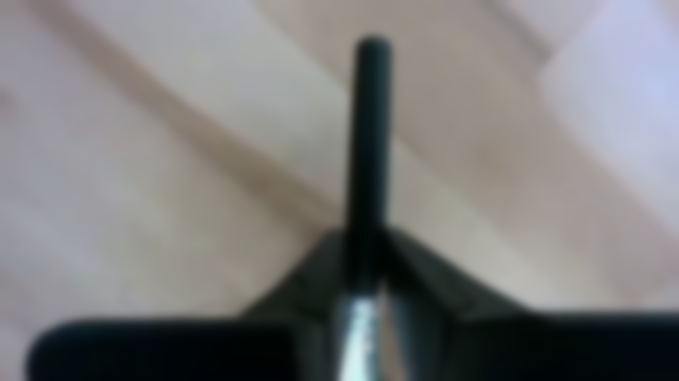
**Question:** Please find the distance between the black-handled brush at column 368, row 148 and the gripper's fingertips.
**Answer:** I estimate 33 mm.

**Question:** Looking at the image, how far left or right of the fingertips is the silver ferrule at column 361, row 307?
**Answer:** It's 4 mm to the left.

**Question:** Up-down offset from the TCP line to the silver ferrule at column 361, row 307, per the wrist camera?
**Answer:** Nudge it 13 mm down.

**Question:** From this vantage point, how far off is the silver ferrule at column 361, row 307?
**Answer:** Approximately 103 mm.

